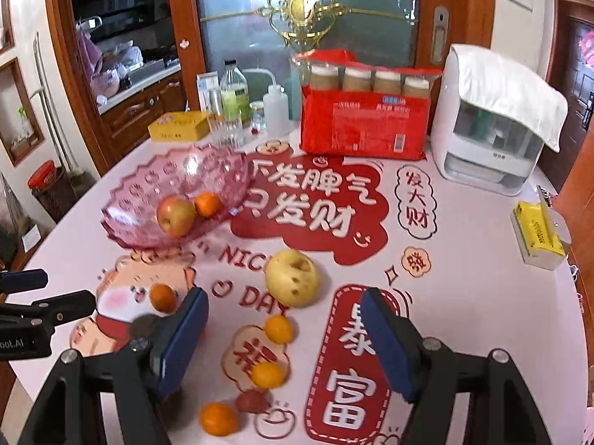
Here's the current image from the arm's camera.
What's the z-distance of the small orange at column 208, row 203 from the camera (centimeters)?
41.9 centimeters
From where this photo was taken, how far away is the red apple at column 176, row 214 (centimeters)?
37.8 centimeters
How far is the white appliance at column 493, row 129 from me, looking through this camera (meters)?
0.372 meters
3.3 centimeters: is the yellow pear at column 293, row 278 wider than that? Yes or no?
yes
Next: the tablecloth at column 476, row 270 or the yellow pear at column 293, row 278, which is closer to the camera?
the yellow pear
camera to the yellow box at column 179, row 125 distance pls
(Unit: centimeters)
64.0 centimeters
